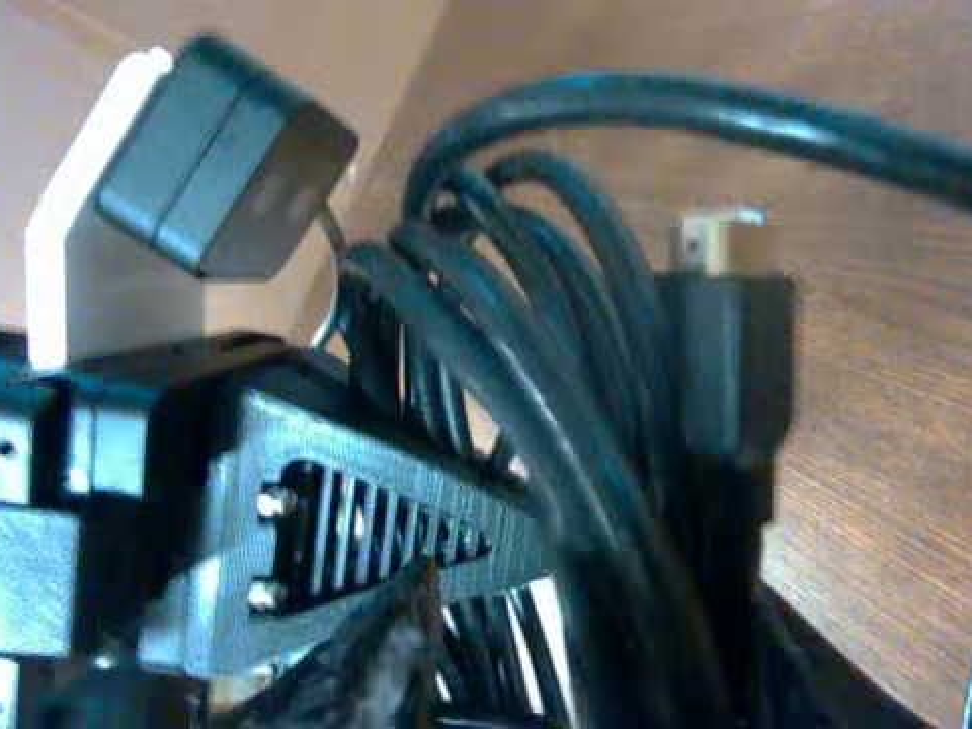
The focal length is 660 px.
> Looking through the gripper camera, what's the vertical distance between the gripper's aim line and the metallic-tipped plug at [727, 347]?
In the gripper frame, the vertical correction needed to align with the metallic-tipped plug at [727, 347] is 3.7 centimetres up.
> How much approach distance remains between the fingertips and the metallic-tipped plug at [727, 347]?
Counting only the direction the gripper points, the metallic-tipped plug at [727, 347] is ahead of the jaw tips by 0.8 centimetres.
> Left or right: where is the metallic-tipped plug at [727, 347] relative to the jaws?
The side of the gripper that the metallic-tipped plug at [727, 347] is on is the right.
